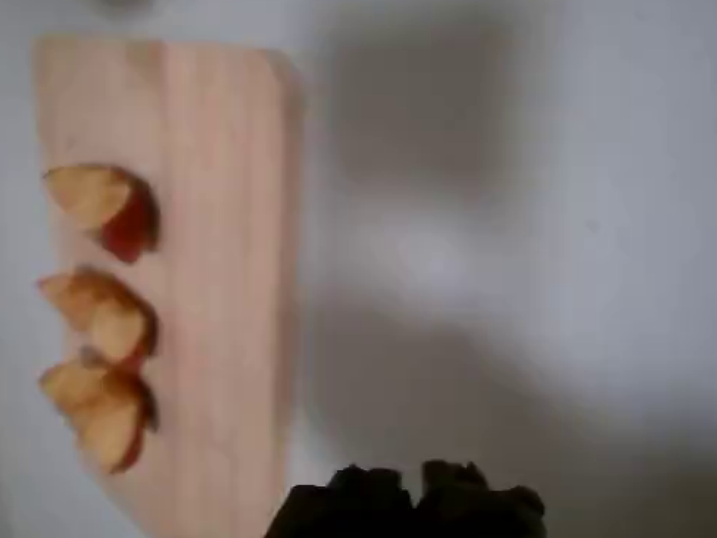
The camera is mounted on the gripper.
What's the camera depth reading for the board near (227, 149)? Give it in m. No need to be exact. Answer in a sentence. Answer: It's 0.15 m away.
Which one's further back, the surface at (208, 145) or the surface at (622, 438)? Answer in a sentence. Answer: I think the surface at (208, 145).
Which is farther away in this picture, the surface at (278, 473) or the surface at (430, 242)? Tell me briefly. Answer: The surface at (278, 473), I'd say.
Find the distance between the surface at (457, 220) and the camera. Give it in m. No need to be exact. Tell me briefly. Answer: 0.13 m or so.
